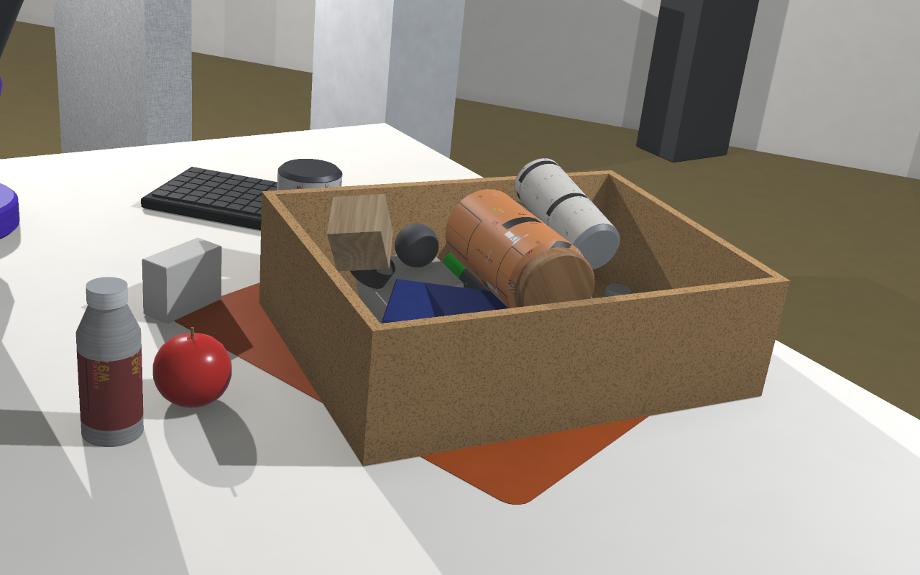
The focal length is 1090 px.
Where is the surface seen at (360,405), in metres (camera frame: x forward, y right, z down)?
(0.849, -0.078, 0.092)

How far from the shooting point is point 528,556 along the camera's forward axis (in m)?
0.78

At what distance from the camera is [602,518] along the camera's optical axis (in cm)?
82.7

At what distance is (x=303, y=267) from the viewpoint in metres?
0.95

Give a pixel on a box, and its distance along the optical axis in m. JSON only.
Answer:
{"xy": [181, 279], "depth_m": 1.037}

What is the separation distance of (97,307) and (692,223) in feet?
1.90

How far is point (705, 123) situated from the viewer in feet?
13.16

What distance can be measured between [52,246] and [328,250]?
31.9 centimetres

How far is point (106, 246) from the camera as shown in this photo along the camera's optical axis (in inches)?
46.84

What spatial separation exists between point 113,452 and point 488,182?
1.592 ft

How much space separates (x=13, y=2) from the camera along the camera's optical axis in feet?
3.58

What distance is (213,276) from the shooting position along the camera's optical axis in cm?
107.7

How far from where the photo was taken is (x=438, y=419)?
2.854ft

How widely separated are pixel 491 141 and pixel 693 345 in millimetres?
3115

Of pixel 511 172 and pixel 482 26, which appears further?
pixel 482 26

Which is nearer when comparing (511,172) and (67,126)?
(67,126)

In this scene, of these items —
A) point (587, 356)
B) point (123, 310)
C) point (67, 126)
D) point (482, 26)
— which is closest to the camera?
point (123, 310)

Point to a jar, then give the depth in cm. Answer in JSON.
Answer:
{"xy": [516, 252], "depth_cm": 91.3}

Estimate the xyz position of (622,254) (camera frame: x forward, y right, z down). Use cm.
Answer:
(119.6, 17.9, -3.7)
